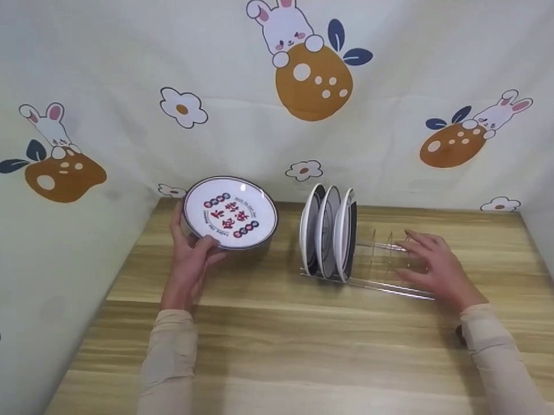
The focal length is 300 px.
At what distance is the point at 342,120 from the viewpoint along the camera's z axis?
0.55 metres

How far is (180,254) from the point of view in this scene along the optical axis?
56.1 centimetres

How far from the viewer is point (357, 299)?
25.22 inches

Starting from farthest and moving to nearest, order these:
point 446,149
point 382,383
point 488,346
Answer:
point 446,149
point 382,383
point 488,346

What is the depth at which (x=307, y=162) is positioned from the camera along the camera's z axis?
67.5 cm

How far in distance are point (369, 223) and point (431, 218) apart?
170 mm

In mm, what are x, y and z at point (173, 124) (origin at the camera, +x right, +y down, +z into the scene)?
(-204, -165, 632)

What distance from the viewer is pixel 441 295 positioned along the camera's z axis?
53.2 cm

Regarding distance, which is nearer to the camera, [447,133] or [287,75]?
[287,75]

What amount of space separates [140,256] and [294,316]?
0.41 m

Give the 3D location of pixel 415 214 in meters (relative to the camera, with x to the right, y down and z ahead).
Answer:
(0.376, 0.020, 0.778)

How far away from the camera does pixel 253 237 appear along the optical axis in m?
0.64

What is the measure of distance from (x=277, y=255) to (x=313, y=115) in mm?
351

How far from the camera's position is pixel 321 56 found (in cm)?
44.9

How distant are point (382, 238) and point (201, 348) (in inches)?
18.52

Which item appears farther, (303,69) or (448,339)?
(448,339)

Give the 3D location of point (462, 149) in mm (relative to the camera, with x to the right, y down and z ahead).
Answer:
(389, -122, 588)

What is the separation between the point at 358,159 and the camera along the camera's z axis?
2.168 feet

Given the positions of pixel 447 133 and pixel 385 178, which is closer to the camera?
pixel 447 133

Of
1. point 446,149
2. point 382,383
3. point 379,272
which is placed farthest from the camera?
point 379,272

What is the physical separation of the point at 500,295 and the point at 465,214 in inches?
9.22

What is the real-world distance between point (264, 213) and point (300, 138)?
0.19 metres

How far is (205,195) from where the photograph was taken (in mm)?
681
